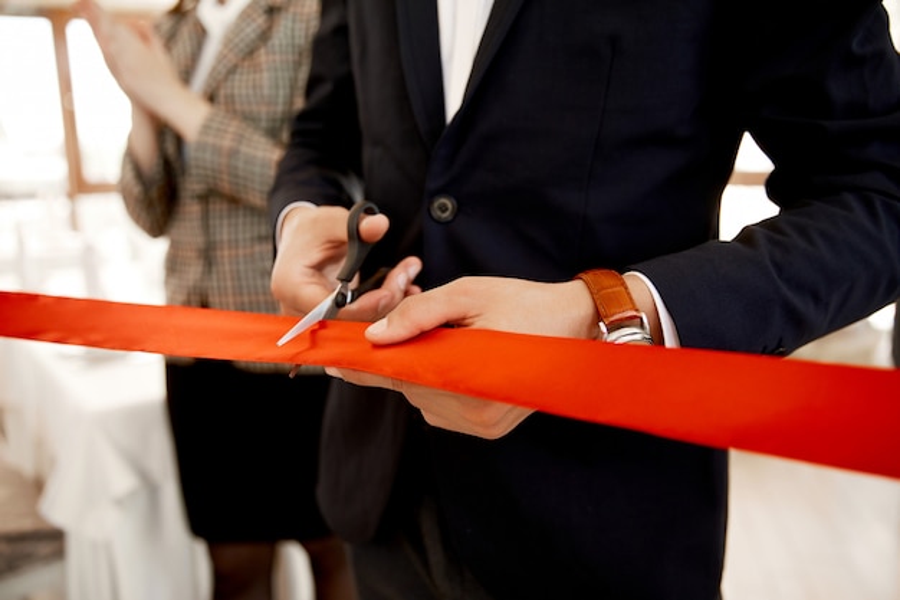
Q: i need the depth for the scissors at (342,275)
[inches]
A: ~23.7 in
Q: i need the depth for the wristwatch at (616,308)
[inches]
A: ~20.7 in
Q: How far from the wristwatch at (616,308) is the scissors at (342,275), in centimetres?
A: ~20.1 cm
